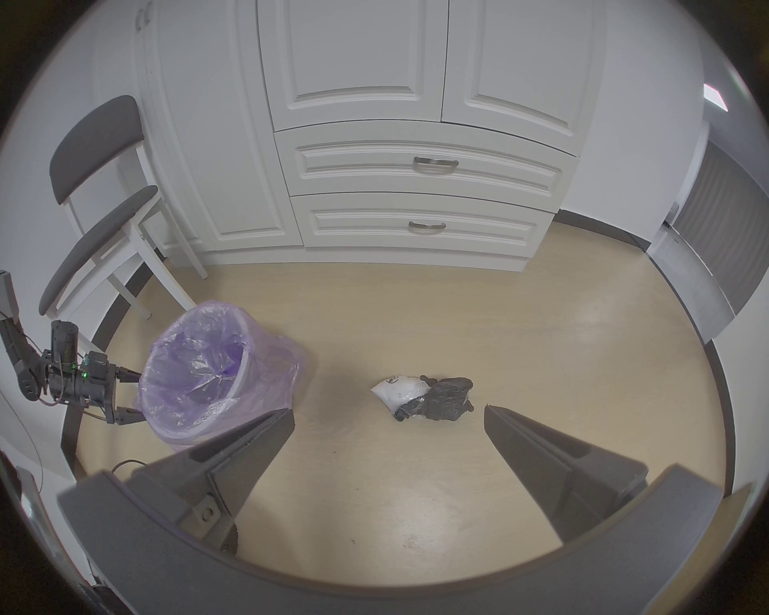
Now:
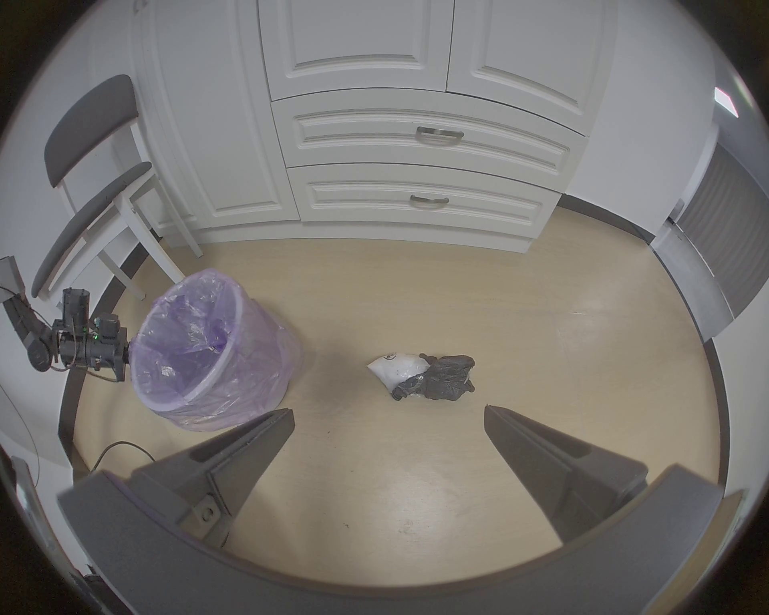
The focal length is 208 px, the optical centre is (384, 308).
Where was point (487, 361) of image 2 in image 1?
[485, 381]
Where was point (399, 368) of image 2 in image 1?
[401, 391]
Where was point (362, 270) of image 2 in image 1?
[364, 295]
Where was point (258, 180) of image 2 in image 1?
[263, 207]
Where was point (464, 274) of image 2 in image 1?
[462, 296]
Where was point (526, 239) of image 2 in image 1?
[522, 258]
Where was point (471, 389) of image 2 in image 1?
[470, 409]
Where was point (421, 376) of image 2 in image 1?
[422, 398]
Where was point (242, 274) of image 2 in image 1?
[247, 297]
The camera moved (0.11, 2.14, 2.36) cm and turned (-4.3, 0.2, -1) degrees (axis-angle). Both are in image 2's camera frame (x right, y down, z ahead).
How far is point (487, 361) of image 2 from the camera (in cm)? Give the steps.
Match in image 1: (485, 381)
Lens distortion: too large to triangulate
Depth by eye: about 45.2 cm
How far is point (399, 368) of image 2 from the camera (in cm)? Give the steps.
Match in image 1: (401, 391)
Lens distortion: small
Corrected for the turn = (401, 391) rotated by (4.3, -0.2, 1) degrees = (399, 374)
Disparity in y = 374 - 368 = 6 px, too small to triangulate
Depth by eye: about 36.7 cm
